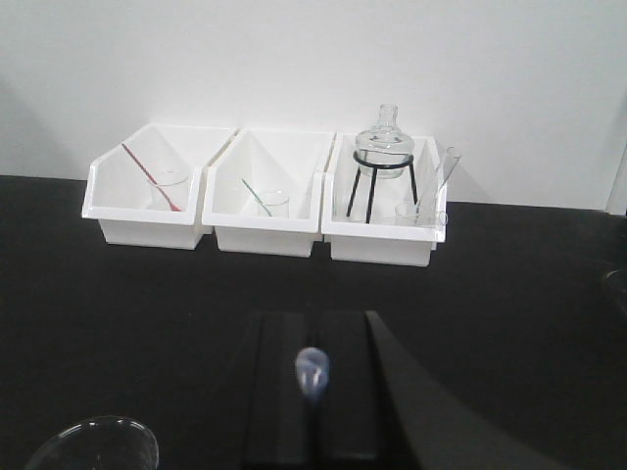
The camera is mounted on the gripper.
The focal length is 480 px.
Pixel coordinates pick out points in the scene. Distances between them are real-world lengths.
Input: Report the point-to-point distance between the spot at column 611, row 154 and the spot at column 55, row 215.
Output: 850 mm.
Input: Relative to the spot at column 99, row 444, how far back does the spot at column 199, row 207 sit?
Output: 324 mm.
Input: Tell me how far into the scene the spot at column 198, row 300 sits, measured from the camera.
Output: 564 mm.
Input: In this picture, how far from the camera is the spot at column 124, row 385?
Output: 451 mm.
Input: Estimate, in the real 3D scene, the distance from the spot at column 124, row 385 to the spot at column 99, row 444.
Output: 154 mm.
Input: How far from the camera would you say the spot at column 611, row 154 is?
Output: 733 mm.
Input: What is the Euclidean distance between the spot at column 566, row 76 and the spot at column 198, row 300?
Output: 589 mm.
